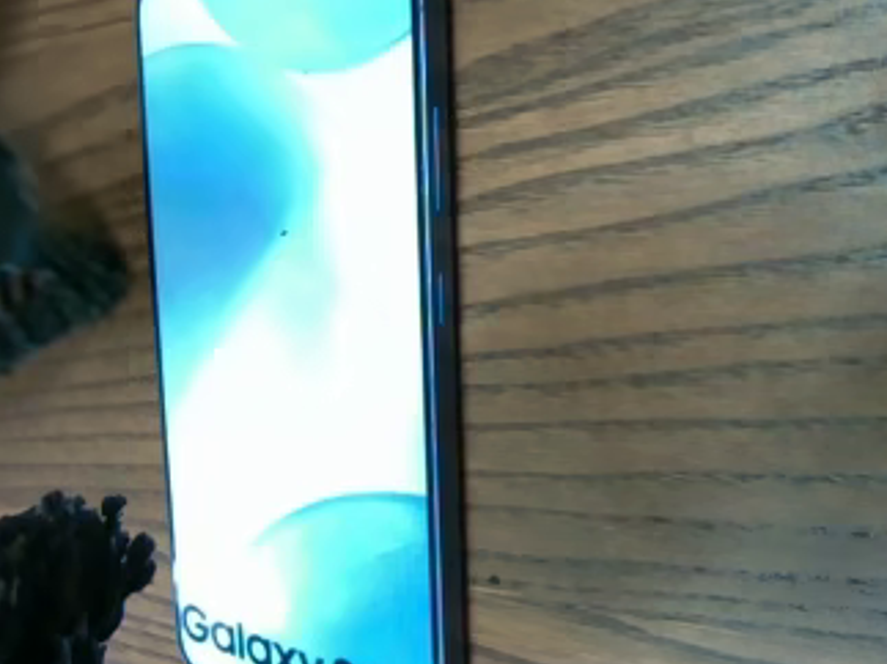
Prompt: Compute the lateral displacement of the phone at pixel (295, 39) from the center of the fingertips.
A) 50 millimeters right
B) 50 millimeters left
Response: B

Prompt: In the approach direction, what's the distance between the fingertips and the phone?
A) 29 millimeters
B) 53 millimeters
C) 16 millimeters
D) 95 millimeters
Response: D

Prompt: I'd like to know the vertical offset, gripper frame, from my fingers' line to the phone.
A) 33 millimeters down
B) 33 millimeters up
Response: B

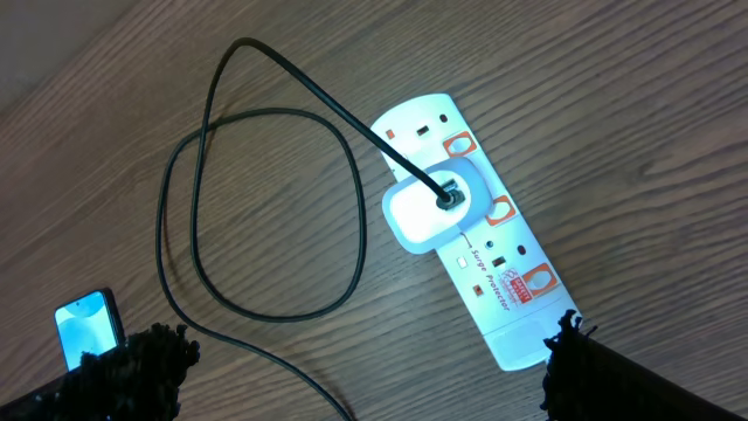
Prompt: Compute the lateral displacement of the phone at pixel (87, 319) from the center of the fingertips.
A) 293 millimeters right
B) 293 millimeters left
Response: B

Prompt: In the approach direction, what's the distance between the fingertips and the phone at pixel (87, 319)?
A) 473 millimeters
B) 230 millimeters
Response: B

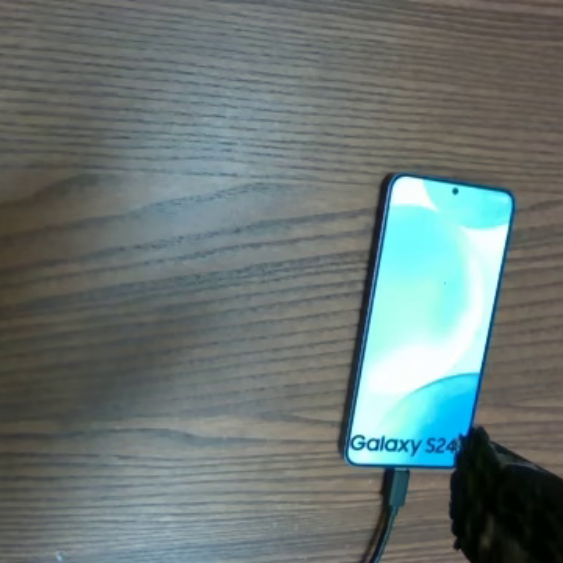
Prompt: Compute the lateral displacement of the phone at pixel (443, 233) from the center of the fingertips.
A) 117 millimeters left
B) 117 millimeters right
Response: B

Prompt: In the approach direction, what's the distance between the fingertips and the phone?
A) 571 millimeters
B) 320 millimeters
C) 179 millimeters
D) 1018 millimeters
Response: C

